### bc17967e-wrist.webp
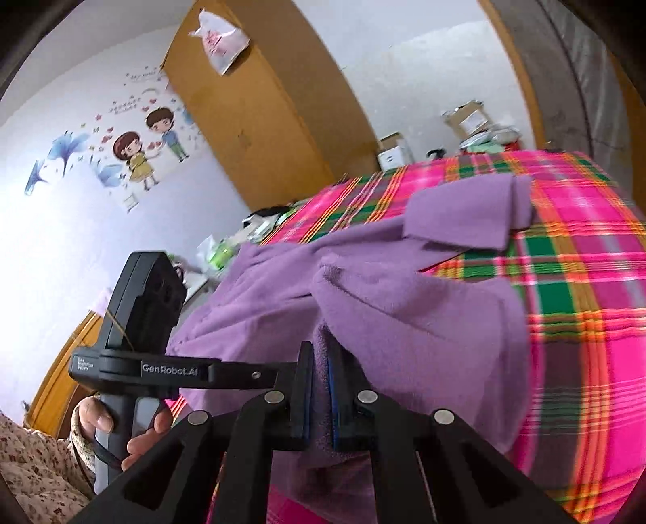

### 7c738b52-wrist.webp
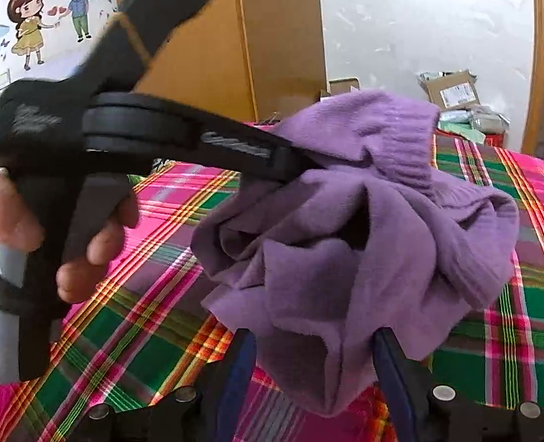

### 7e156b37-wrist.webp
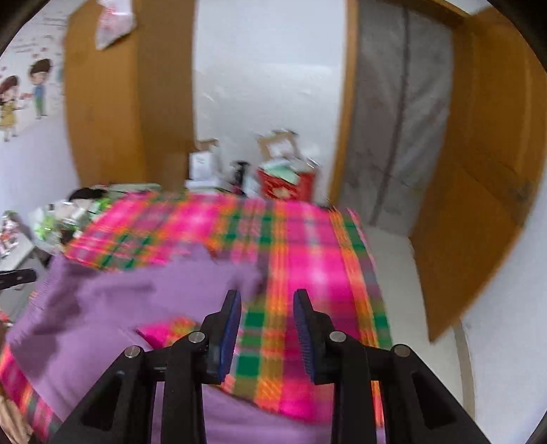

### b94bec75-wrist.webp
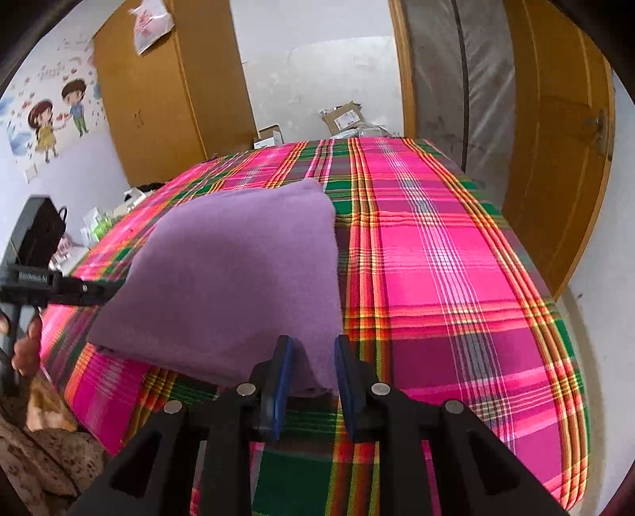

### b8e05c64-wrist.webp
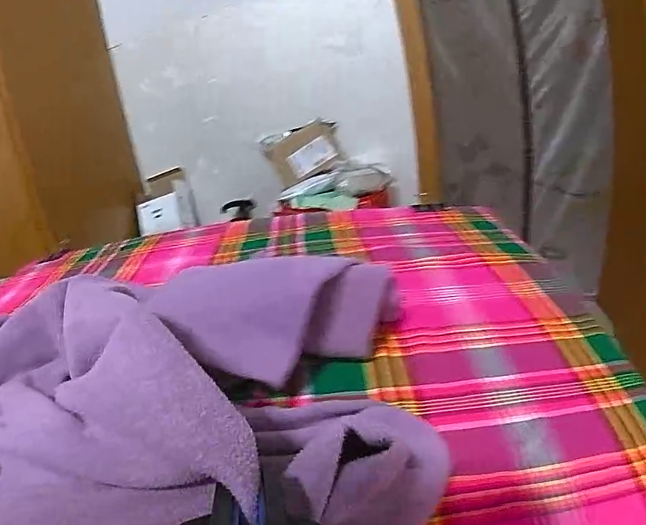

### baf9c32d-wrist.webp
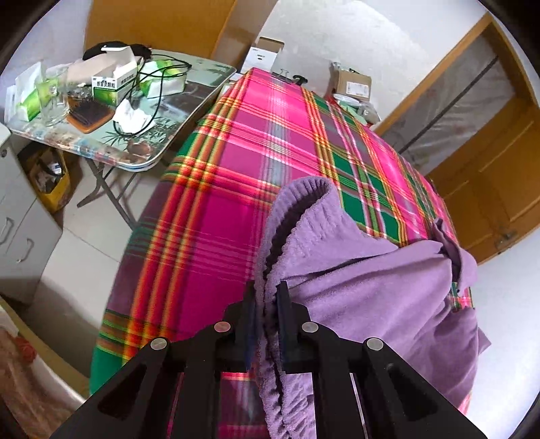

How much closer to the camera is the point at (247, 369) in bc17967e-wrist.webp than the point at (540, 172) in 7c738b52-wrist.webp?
20.8 centimetres.
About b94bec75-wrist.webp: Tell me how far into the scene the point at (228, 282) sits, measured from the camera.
15.6 centimetres.
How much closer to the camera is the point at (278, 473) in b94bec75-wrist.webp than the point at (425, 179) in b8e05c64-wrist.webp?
130.2 centimetres.
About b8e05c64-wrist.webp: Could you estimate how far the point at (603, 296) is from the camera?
161.2 centimetres.
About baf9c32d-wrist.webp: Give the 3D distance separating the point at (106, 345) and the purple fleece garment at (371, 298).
20.9 centimetres.
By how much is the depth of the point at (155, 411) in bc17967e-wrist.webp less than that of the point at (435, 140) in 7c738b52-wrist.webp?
34.9 centimetres.
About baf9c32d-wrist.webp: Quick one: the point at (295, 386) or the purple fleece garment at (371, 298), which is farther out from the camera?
The purple fleece garment at (371, 298).
